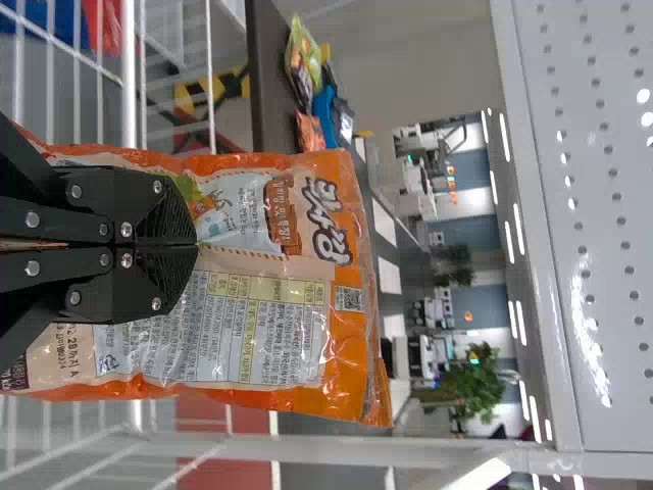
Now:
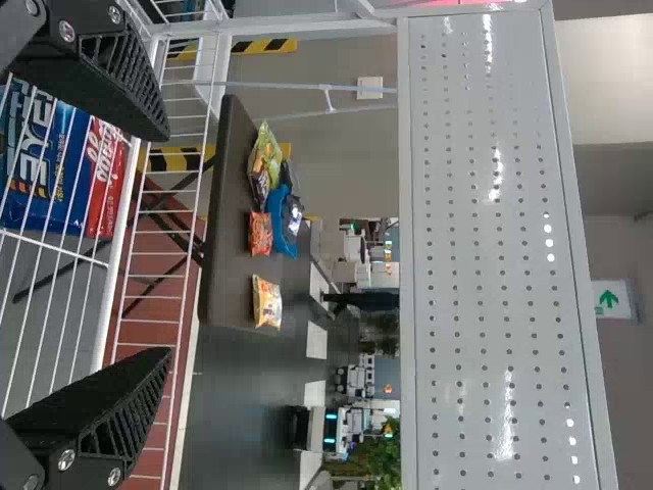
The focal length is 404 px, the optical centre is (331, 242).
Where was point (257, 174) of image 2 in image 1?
[296, 69]
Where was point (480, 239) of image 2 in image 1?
out of view
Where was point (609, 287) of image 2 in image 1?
out of view
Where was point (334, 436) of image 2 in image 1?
[419, 362]
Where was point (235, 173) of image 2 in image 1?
[272, 68]
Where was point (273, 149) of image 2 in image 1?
[310, 46]
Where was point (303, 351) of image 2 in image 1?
[377, 286]
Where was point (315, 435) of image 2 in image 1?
[401, 363]
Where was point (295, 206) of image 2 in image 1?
[344, 111]
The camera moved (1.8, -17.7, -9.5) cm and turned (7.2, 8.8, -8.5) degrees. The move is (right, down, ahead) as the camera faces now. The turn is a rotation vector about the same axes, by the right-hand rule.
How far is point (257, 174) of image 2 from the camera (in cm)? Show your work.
In image 1: (296, 69)
Lens distortion: small
With the camera's turn undone = (296, 69) rotated by (-7.2, -8.8, 8.5) degrees = (257, 116)
Disparity in y = 116 − 174 = -58 px
Pixels from centre = 116 − 242 = -126 px
Depth = (focal length × move down − pixels from centre × move ahead) ÷ disparity = (404 × (-17.7) − (-126) × (-9.5)) ÷ (-58) = (-7150.8 − 1197) ÷ (-58) = -8347.8 ÷ (-58) = 143.9 cm
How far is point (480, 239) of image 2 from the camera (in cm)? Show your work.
In image 1: out of view, so can't triangulate
Estimated depth ≈ 42.9 cm
